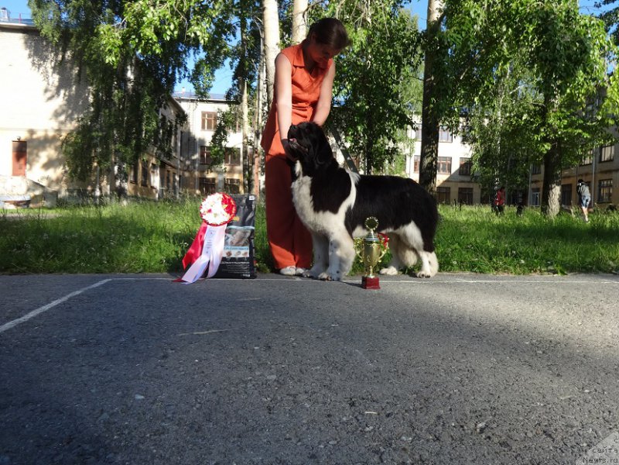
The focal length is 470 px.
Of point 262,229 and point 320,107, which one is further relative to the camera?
point 262,229

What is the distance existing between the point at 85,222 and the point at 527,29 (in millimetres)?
8548

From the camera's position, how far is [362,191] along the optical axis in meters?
4.81

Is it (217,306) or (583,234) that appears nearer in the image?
(217,306)

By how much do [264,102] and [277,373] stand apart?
14947 mm

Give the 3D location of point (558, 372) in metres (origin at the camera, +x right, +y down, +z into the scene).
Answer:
(1.11, 0.63, 2.11)

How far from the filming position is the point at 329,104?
4961 mm

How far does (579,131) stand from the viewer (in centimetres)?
1616

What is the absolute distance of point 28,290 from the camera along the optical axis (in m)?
3.73

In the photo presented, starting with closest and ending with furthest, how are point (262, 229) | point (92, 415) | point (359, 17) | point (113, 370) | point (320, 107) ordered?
point (92, 415)
point (113, 370)
point (320, 107)
point (262, 229)
point (359, 17)

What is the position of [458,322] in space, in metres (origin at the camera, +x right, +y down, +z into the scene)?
(0.94, 0.57, 2.95)

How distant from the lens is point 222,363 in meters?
2.10

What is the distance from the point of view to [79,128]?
22.3 metres

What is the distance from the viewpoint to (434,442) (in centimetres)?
146

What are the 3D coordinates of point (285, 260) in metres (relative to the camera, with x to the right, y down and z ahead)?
(-0.26, 0.30, 5.02)

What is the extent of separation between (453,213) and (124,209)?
8.74m

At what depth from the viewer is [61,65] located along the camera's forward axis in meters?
27.4

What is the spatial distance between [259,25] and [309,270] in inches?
663

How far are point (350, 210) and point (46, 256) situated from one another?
3415 millimetres

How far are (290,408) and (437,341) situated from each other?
1.14m

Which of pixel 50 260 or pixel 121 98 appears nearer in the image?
pixel 50 260

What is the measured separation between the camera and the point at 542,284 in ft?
15.3

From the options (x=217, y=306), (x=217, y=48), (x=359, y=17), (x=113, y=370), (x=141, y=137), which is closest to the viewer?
(x=113, y=370)
